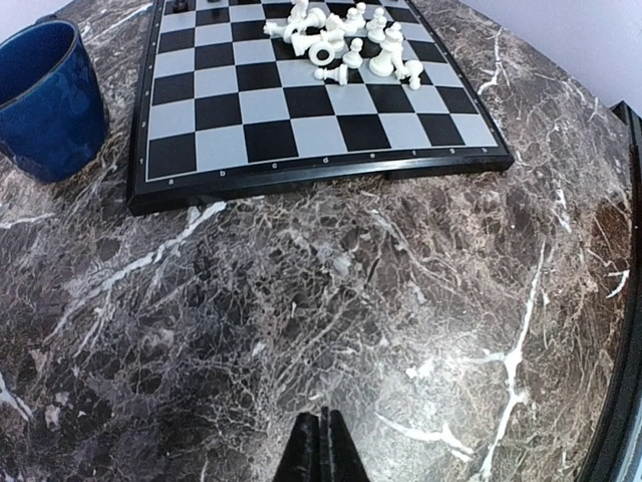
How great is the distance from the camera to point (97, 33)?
26.3cm

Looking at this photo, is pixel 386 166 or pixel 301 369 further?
pixel 386 166

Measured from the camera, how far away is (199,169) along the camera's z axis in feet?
0.65

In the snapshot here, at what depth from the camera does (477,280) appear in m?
0.21

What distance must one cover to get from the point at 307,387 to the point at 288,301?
0.05 m

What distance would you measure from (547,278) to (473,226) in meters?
0.07

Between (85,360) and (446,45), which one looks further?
(446,45)

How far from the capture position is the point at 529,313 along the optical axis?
0.677ft

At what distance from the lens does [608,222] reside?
0.828 feet

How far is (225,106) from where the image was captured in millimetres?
218

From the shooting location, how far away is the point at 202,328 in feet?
0.59

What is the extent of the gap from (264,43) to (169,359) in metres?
0.24

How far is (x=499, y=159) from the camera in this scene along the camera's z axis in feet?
0.77

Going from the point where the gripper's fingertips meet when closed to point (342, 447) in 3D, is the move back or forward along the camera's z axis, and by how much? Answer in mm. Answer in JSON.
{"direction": "back", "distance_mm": 21}

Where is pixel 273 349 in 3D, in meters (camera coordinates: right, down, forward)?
(-0.021, 0.058, 0.181)

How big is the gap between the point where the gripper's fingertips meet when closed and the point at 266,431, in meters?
0.09

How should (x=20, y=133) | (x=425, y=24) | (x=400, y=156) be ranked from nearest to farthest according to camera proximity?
(x=20, y=133), (x=400, y=156), (x=425, y=24)

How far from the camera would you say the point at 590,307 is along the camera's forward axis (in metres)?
0.21

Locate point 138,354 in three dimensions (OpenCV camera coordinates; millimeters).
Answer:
(-97, 63, 169)

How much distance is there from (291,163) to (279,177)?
0.041 ft

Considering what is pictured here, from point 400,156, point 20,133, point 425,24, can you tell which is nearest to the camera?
point 20,133

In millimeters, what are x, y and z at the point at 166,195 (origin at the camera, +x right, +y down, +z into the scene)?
(-86, -28, 189)

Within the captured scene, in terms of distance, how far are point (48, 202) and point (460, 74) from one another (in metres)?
0.35

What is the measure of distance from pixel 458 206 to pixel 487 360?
0.11 m

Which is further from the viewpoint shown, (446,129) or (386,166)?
(446,129)

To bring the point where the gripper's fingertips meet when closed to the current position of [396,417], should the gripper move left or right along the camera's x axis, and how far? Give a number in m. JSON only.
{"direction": "right", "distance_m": 0.045}

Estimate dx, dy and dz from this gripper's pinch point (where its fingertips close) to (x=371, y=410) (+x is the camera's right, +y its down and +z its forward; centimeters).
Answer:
(3.0, 3.9, 8.1)
